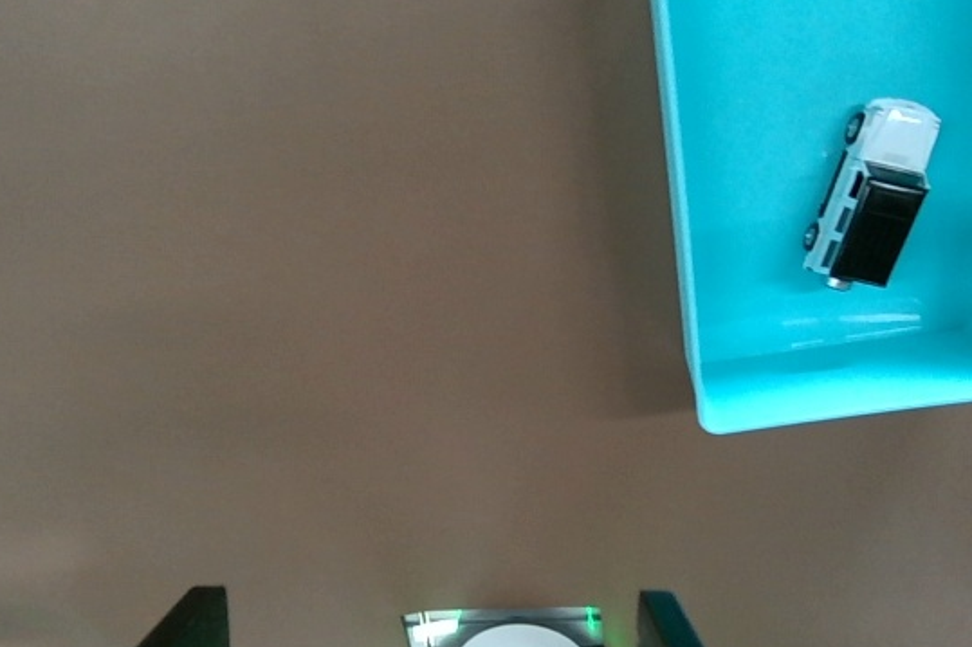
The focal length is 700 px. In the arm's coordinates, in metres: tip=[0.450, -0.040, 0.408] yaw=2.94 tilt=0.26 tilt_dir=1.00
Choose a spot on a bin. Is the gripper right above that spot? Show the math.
Bin: pixel (686, 240)
Spot straight below the gripper: (515, 245)
Offset right in the image ≈ 0.113 m
Offset up in the image ≈ 0.022 m
Image right, in the arm's axes = (cos(yaw), sin(yaw)) = (cos(2.94), sin(2.94)) = (-0.980, 0.200)
Image up, in the arm's axes = (-sin(yaw), cos(yaw)) = (-0.200, -0.980)
Move = offset right · image right + offset up · image up = 0.113 · (-0.980, 0.200) + 0.022 · (-0.200, -0.980) = (-0.115, 0.001) m
New position = tip + move = (0.450, -0.040) + (-0.115, 0.001) = (0.335, -0.039) m
Distance to move = √((-0.115)² + 0.001²) = 0.115 m
Lined up (within 0.02 m)? 0.115 ≥ 0.02, so no
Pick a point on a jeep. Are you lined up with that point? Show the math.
Jeep: pixel (875, 193)
Spot straight below the gripper: (515, 245)
Offset right in the image ≈ 0.245 m
Offset up in the image ≈ 0.047 m
Image right, in the arm's axes = (cos(yaw), sin(yaw)) = (cos(2.94), sin(2.94)) = (-0.980, 0.200)
Image up, in the arm's axes = (-sin(yaw), cos(yaw)) = (-0.200, -0.980)
Move = offset right · image right + offset up · image up = 0.245 · (-0.980, 0.200) + 0.047 · (-0.200, -0.980) = (-0.249, 0.003) m
New position = tip + move = (0.450, -0.040) + (-0.249, 0.003) = (0.201, -0.037) m
Distance to move = √((-0.249)² + 0.003²) = 0.249 m
Lined up (within 0.02 m)? 0.249 ≥ 0.02, so no
